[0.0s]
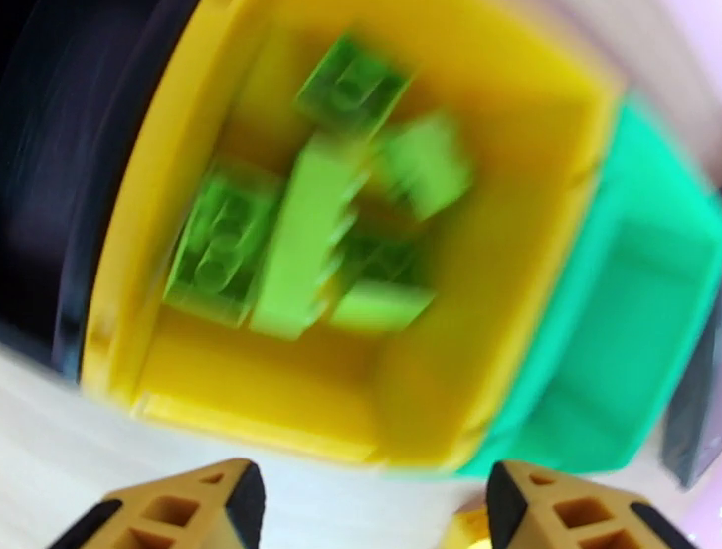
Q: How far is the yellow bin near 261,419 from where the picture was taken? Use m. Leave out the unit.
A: 0.147
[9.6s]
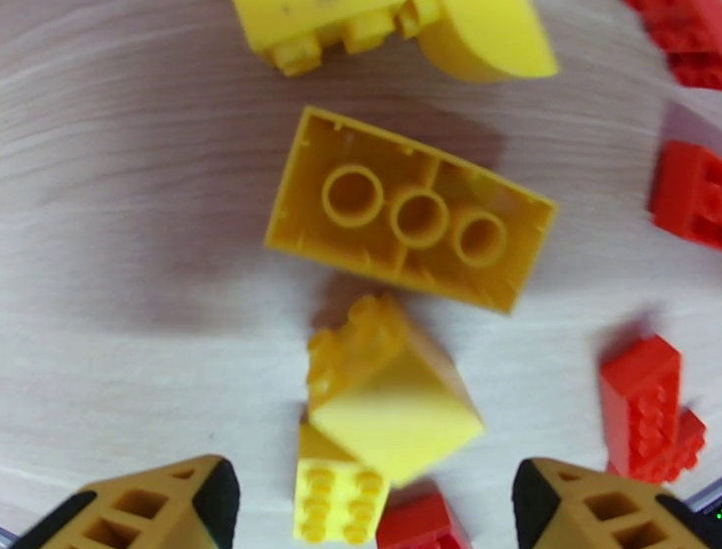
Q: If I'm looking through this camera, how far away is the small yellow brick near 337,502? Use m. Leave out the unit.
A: 0.129
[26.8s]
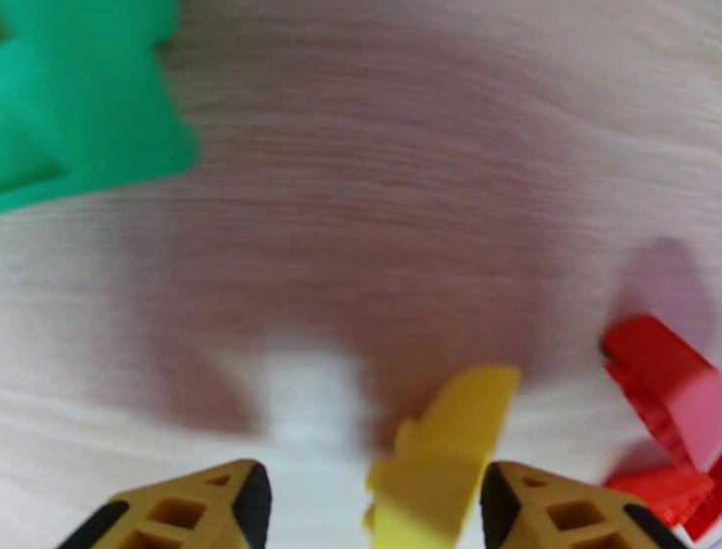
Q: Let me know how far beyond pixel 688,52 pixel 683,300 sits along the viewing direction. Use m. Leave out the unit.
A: 0.028
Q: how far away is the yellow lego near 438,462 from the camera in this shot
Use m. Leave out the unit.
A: 0.080
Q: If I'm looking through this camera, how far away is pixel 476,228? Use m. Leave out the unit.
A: 0.084
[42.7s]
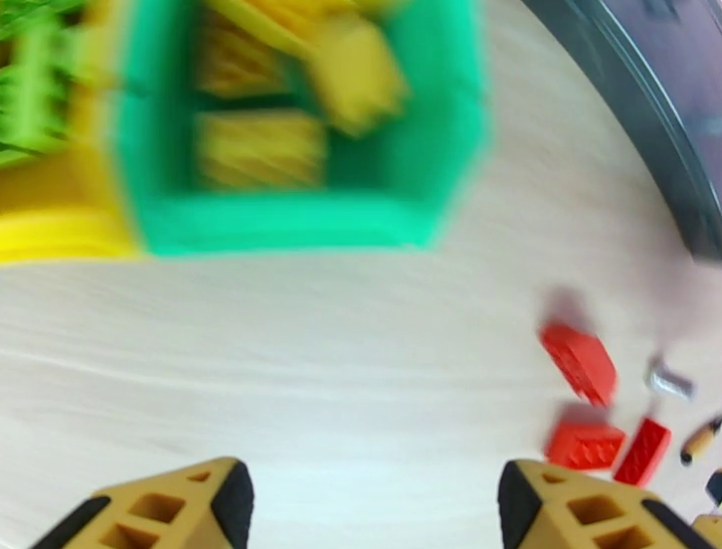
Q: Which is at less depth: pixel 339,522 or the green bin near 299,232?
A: green bin near 299,232
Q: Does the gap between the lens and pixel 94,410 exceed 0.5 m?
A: No
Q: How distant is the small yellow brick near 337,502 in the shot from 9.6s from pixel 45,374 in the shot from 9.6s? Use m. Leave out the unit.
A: 0.123
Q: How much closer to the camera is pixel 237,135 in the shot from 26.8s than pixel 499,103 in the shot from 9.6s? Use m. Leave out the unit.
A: 0.032
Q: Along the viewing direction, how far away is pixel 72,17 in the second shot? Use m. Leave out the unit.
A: 0.081
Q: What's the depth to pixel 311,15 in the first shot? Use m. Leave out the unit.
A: 0.132
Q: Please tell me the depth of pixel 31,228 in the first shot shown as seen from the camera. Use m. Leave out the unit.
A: 0.138
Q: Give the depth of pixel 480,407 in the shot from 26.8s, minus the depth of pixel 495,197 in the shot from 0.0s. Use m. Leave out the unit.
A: -0.055
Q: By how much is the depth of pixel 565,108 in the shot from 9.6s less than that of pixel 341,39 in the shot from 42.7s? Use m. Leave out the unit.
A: 0.046
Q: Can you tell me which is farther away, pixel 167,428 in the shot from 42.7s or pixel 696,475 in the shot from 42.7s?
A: pixel 696,475 in the shot from 42.7s
